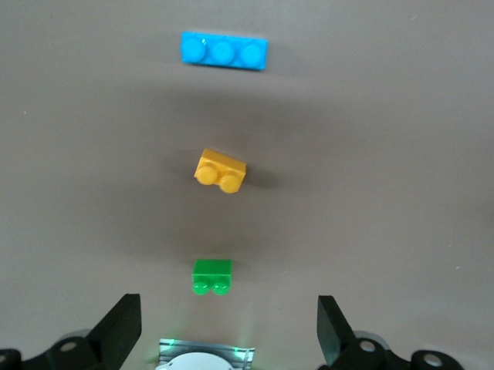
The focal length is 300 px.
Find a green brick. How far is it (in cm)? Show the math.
Pixel: (211, 274)
Opposite edges: (191, 277), (231, 277)
Span in the image = 231 - 191 = 40 px
Physical span ~ 6.3 cm
Distance from the camera = focal length * physical span / span in the image = 300 * 6.3 / 40 = 47.2 cm
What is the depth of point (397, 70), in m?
0.38
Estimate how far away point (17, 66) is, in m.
0.37
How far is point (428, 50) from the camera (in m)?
0.37
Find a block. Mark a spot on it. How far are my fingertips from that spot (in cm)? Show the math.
Where the fingertips would meet: at (230, 301), depth ~ 16.4 cm
Block: at (204, 49), depth ~ 31.9 cm
Forward = object depth - fingertip depth = 31.9 - 16.4 = 15.5 cm
Right of the fingertips ~ -3.7 cm
Down from the fingertips ~ -21.1 cm
Distance = sqrt(forward**2 + right**2 + down**2) = sqrt(15.5**2 + (-3.7)**2 + (-21.1)**2) = 26.4 cm
